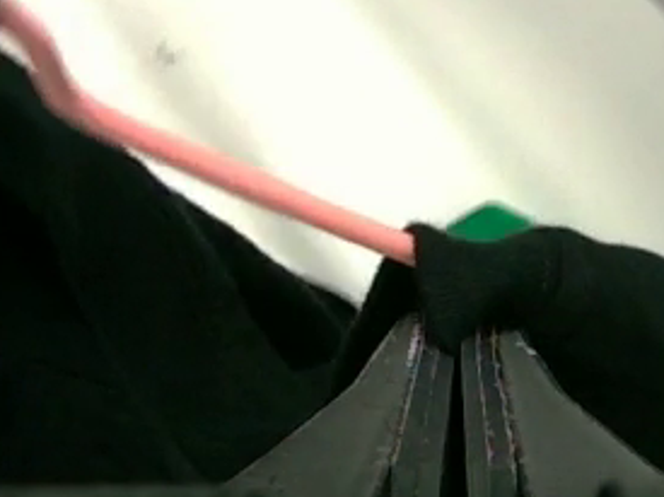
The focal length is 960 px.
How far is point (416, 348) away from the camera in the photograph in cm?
12.1

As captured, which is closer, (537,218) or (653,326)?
(653,326)

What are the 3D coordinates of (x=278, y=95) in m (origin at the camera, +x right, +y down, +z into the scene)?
(-0.029, -0.089, 0.553)

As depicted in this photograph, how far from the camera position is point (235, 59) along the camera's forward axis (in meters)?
0.561

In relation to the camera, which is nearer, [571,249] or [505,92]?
[571,249]

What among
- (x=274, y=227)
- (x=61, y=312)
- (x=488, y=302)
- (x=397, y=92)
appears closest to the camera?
(x=488, y=302)

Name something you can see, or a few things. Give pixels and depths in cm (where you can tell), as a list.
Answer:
- t-shirt (660,326): 15.0 cm
- hanger (179,143)

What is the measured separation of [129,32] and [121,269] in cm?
43.9

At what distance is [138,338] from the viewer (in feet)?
0.512

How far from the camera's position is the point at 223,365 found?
0.162 metres

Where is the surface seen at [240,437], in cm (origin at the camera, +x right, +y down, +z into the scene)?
(-1.5, 3.2, 16.4)

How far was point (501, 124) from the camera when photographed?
1.828 feet

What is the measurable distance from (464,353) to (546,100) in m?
0.466

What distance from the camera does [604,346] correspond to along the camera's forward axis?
0.147 m

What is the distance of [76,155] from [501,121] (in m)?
0.444

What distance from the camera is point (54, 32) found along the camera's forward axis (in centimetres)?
55.8

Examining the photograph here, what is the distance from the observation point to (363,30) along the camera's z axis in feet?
1.890

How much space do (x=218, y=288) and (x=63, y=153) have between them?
1.40 inches
